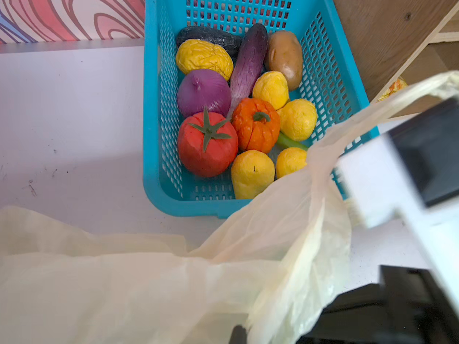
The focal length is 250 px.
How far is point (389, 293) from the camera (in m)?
0.121
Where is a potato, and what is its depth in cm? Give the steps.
Position in the image: (284, 54)
Edge pixels: (265, 60), (302, 60)
Span in the image = 302 - 265 = 37 px
Physical span: about 5.9 cm
Depth = focal length * physical span / span in the image = 250 * 5.9 / 37 = 39.9 cm
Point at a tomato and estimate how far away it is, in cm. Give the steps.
Position in the image: (206, 144)
Edge pixels: (179, 156), (235, 131)
Span in the image = sqrt((235 - 179)^2 + (156 - 131)^2) = 61 px
Physical span: about 7.4 cm
Depth = focal length * physical span / span in the image = 250 * 7.4 / 61 = 30.3 cm
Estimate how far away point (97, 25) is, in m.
0.394
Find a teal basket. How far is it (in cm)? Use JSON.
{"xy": [297, 10], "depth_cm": 40.3}
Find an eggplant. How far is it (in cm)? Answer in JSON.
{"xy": [219, 37], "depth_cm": 38.8}
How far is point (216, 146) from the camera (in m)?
0.292
